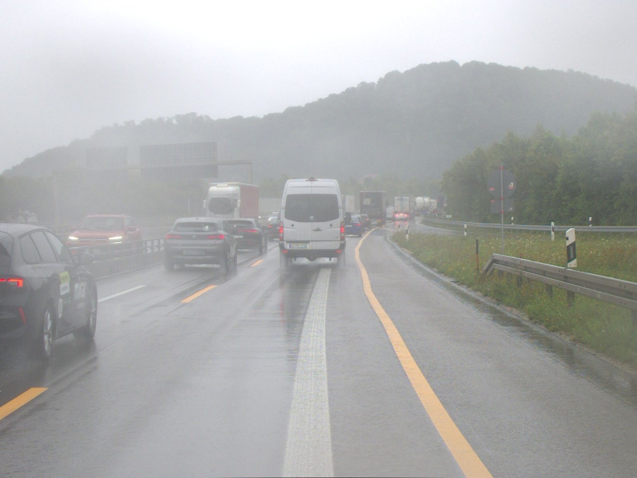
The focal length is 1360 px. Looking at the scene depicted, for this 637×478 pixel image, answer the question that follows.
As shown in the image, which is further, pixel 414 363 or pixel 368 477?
pixel 414 363

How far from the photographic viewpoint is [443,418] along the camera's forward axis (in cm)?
1032

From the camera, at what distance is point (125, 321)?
42.7 feet

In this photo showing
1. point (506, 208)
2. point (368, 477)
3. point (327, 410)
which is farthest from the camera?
point (506, 208)

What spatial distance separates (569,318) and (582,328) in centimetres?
108

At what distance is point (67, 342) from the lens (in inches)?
514

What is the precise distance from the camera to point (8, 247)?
12960mm

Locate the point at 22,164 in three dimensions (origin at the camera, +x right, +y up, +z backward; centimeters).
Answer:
(-277, 69, -1279)

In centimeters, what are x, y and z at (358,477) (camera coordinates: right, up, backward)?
(23, -139, -802)

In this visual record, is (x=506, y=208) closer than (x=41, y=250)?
No

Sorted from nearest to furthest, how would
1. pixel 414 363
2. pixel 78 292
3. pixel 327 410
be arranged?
pixel 327 410, pixel 78 292, pixel 414 363

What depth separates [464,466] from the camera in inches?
333

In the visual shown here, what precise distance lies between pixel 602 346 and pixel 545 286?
684 cm

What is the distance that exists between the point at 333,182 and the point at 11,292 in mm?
26836

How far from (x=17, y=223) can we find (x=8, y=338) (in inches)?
43.0

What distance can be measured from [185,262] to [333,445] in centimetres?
2877

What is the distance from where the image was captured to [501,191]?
3474 centimetres

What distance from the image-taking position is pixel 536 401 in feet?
36.9

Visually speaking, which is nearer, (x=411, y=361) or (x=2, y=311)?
(x=2, y=311)

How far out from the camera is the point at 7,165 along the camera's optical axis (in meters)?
12.9

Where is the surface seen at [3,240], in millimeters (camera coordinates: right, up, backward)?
(-2976, -14, -12883)

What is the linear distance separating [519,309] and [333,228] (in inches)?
658

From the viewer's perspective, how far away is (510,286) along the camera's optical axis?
81.5 ft
